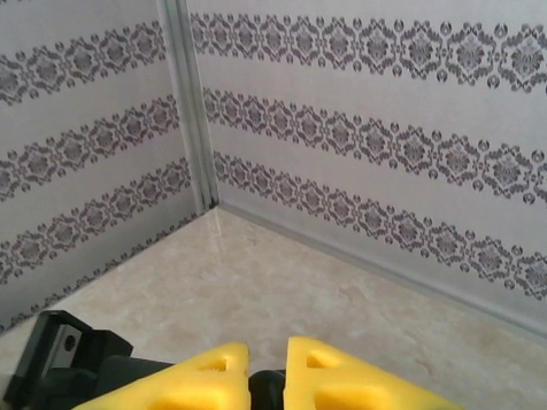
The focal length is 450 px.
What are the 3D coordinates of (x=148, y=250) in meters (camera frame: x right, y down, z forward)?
(-0.228, 0.084, 0.826)

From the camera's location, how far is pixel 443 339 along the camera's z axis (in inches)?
23.47

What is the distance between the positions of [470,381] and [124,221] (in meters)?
0.635

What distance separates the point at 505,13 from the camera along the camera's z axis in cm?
47.4

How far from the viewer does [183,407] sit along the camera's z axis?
73 mm

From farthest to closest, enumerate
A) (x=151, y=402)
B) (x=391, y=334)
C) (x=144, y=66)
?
1. (x=144, y=66)
2. (x=391, y=334)
3. (x=151, y=402)

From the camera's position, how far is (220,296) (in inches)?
27.66

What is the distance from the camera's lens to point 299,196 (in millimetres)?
814

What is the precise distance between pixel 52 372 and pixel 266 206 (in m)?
0.738

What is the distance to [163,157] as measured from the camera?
2.912 ft

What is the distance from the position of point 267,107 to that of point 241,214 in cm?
24.3

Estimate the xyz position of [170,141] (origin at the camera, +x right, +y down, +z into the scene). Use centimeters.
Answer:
(-20.3, -12.5, 88.8)

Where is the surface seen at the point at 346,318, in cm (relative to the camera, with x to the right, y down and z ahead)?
(10.2, 16.0, 64.2)

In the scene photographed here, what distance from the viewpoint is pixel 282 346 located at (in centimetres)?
61.0

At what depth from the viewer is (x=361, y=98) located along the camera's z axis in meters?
0.638

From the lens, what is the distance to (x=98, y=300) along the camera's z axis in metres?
0.719

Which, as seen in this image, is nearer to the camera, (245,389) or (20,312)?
(245,389)

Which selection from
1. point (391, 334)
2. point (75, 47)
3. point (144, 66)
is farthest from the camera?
point (144, 66)

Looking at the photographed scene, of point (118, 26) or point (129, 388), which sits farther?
point (118, 26)

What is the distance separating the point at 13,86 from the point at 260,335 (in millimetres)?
506

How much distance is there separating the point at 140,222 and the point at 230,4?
0.441m

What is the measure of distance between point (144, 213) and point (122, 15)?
365 mm

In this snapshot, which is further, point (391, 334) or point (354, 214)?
point (354, 214)
